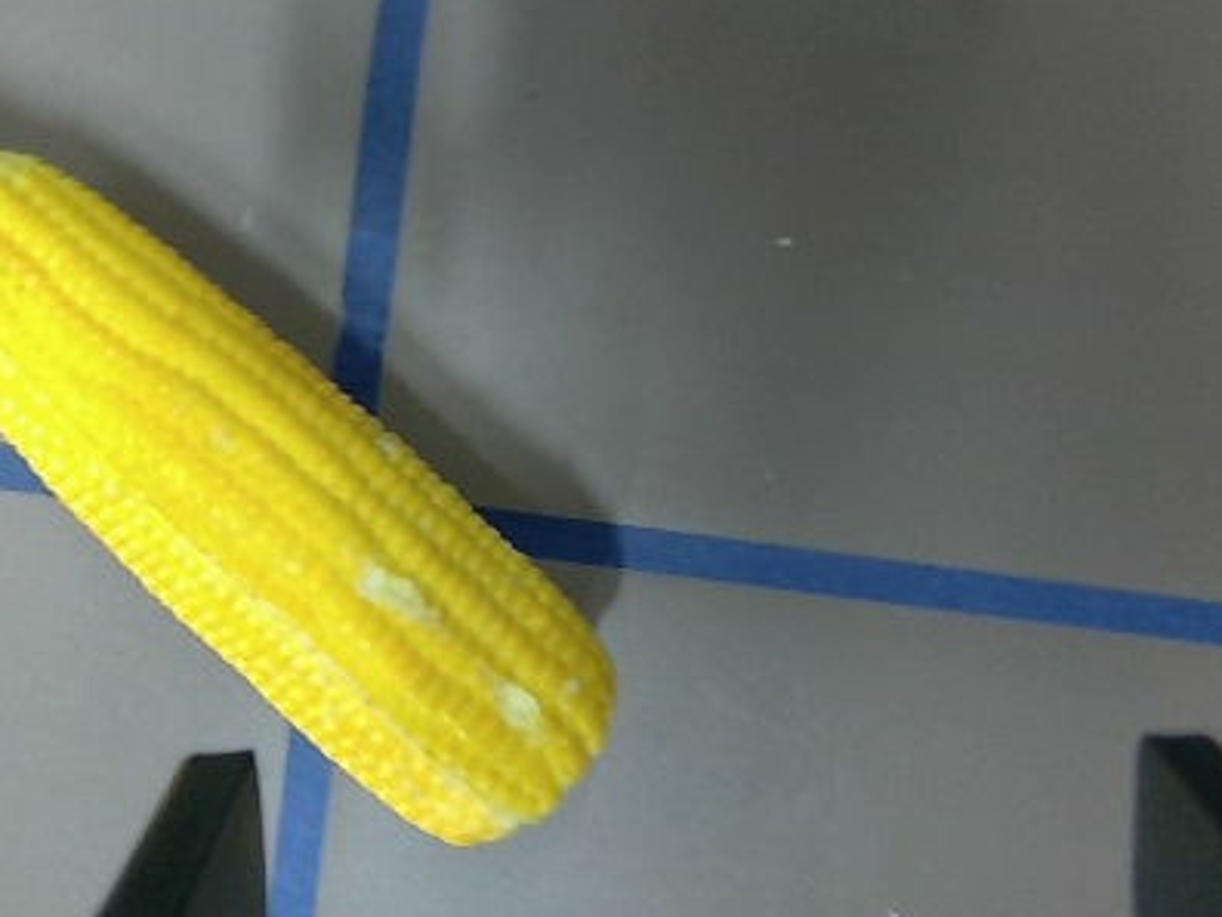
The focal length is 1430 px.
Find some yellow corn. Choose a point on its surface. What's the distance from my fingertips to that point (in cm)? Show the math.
Where the fingertips would meet: at (687, 775), depth: about 16.0 cm
Yellow corn: at (297, 535), depth: about 25.7 cm
Ahead = object depth - fingertip depth = 25.7 - 16.0 = 9.7 cm
Right of the fingertips: about -6.2 cm
Down from the fingertips: about -0.8 cm
Distance = sqrt(ahead^2 + right^2 + down^2) = sqrt(9.7^2 + (-6.2)^2 + (-0.8)^2) = 11.5 cm
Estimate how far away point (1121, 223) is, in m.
0.293
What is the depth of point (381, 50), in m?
0.281
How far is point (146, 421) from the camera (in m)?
0.257
